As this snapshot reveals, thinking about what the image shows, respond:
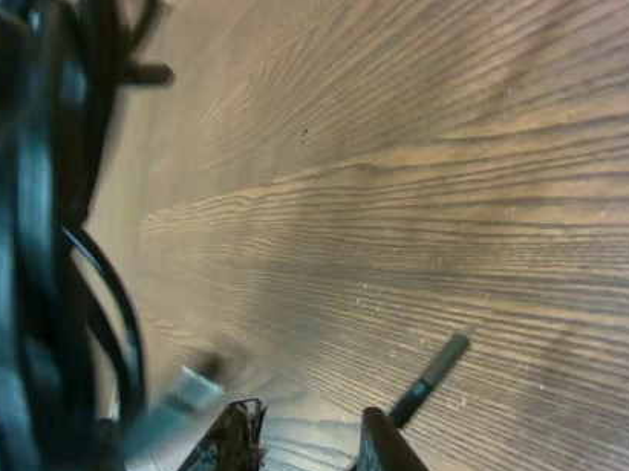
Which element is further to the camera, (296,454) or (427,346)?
(296,454)

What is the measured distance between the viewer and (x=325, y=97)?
379mm

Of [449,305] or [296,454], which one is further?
[296,454]

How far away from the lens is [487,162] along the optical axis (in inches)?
9.31

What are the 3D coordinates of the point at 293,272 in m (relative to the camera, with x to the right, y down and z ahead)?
(-0.017, 0.029, 0.386)

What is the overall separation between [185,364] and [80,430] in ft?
1.567

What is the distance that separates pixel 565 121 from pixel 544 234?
0.155 ft

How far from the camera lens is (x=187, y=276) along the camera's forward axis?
62.5 cm

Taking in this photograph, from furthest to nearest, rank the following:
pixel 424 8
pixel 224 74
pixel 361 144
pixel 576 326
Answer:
1. pixel 224 74
2. pixel 361 144
3. pixel 424 8
4. pixel 576 326

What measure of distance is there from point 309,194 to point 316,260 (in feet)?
0.176

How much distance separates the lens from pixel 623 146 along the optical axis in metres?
0.182

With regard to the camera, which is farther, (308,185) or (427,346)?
(308,185)

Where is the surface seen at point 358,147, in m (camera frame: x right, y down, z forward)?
(0.029, -0.058, 0.331)

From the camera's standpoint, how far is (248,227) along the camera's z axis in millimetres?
473

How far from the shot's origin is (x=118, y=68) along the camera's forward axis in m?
0.145

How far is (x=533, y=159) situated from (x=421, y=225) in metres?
0.071

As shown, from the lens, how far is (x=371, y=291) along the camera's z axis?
0.986ft

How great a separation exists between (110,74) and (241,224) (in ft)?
1.160

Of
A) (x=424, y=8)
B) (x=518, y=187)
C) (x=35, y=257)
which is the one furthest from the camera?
(x=424, y=8)

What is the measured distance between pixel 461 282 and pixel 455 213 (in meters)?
0.035

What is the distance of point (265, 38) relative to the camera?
500mm

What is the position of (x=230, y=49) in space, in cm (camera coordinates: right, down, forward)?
(-10.0, -22.0, 59.3)

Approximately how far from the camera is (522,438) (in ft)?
0.660
